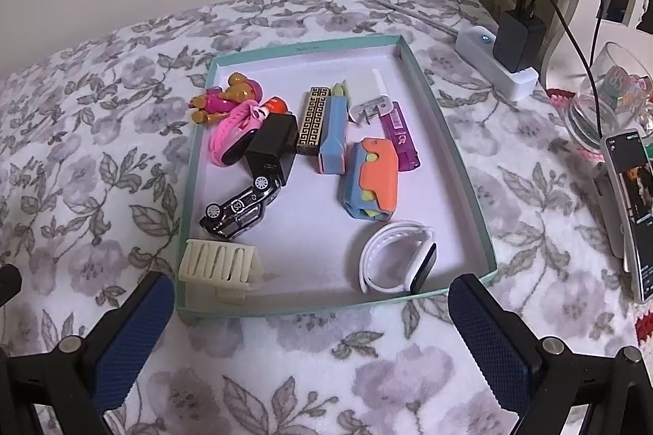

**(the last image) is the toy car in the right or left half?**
Left

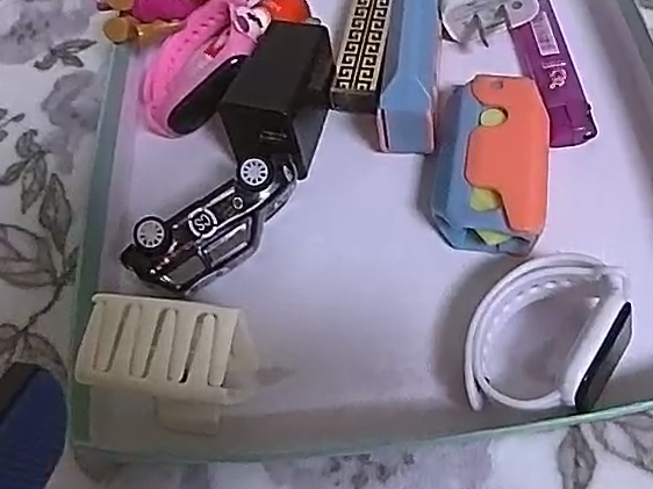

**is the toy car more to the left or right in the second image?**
Left

